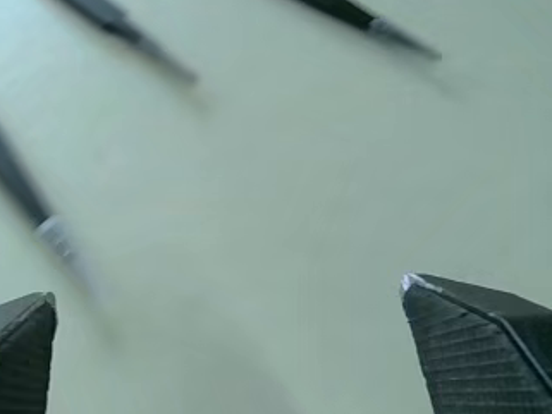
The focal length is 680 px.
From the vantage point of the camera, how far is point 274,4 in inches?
8.78

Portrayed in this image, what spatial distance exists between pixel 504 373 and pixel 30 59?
15.5cm

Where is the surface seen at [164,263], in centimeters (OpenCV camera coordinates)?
(-2.6, 1.3, 15.4)

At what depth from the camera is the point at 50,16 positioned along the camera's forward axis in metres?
0.198

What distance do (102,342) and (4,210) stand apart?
0.041 metres

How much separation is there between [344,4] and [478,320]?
0.159 metres

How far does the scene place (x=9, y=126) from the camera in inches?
6.61

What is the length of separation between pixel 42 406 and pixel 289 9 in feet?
0.550

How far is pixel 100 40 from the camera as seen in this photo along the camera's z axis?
7.68 inches

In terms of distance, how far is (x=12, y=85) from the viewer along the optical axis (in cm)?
17.7

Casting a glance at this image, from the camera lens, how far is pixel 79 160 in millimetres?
167

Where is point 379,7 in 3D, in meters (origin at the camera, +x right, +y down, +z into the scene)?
(0.033, -0.065, 0.233)

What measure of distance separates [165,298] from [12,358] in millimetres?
76

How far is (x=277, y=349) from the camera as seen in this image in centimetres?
14.6

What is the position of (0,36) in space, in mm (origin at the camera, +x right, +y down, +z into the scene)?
(-79, -49, 187)

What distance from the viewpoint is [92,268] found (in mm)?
149

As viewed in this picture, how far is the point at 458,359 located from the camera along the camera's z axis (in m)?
0.089
